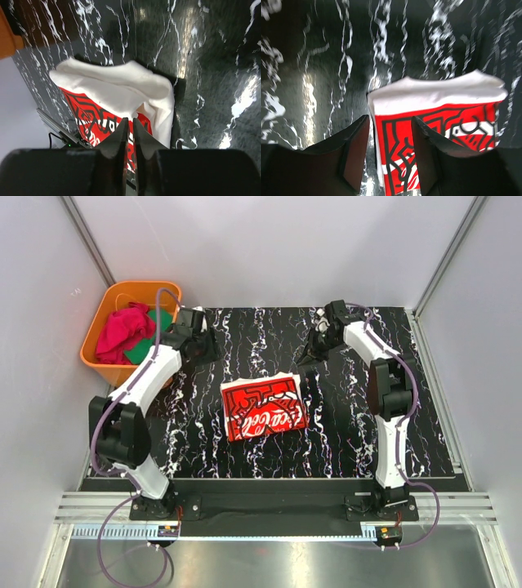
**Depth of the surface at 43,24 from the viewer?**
~31.4cm

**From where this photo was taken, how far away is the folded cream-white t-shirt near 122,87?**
~21.8cm

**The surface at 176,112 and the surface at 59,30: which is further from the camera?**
The surface at 59,30

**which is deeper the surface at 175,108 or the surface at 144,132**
The surface at 175,108

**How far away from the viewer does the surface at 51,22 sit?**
~29.0cm

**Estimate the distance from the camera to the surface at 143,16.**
~16.9cm

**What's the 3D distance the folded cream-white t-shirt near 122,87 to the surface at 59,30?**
~17.6cm

